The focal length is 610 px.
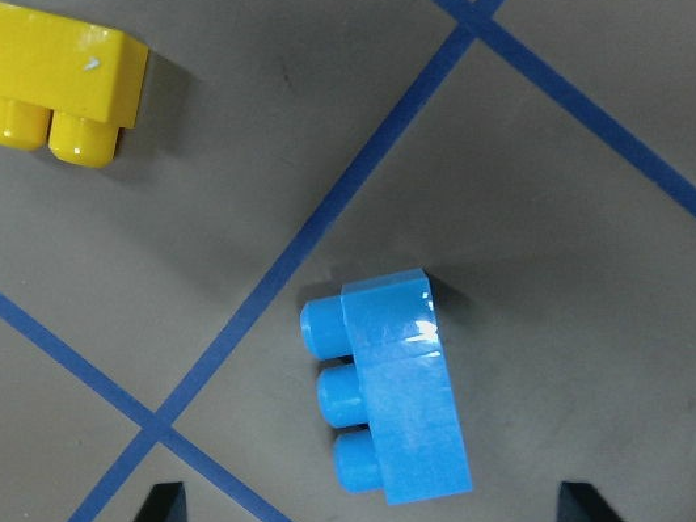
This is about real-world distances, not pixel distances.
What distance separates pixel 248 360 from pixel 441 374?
0.301 feet

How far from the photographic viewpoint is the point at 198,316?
0.925ft

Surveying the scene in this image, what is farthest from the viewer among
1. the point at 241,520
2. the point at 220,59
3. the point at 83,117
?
the point at 241,520

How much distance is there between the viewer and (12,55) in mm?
242

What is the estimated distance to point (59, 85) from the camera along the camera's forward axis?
0.24 meters

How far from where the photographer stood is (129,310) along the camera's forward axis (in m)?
0.28

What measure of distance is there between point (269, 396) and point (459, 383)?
0.09 m

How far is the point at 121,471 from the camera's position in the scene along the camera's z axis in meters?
0.29

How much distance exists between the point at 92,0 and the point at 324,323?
6.89 inches

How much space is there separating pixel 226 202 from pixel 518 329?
0.14 meters

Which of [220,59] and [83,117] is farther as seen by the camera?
[220,59]

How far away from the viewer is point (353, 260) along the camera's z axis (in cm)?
27.7

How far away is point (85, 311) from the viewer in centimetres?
28.3

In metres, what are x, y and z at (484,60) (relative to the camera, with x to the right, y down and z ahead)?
(0.058, -0.086, 0.266)

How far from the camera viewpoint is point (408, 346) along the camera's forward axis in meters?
0.25

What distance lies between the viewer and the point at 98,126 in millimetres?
252

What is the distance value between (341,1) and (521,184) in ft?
0.36

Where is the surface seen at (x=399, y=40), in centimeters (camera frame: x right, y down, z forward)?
(2.2, -9.5, 26.6)

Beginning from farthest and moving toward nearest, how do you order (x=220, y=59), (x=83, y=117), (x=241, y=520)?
(x=241, y=520)
(x=220, y=59)
(x=83, y=117)

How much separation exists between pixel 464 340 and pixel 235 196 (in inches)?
4.87

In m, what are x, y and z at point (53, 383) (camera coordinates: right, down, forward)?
(-0.142, 0.059, 0.287)

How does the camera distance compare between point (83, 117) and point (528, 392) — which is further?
point (528, 392)
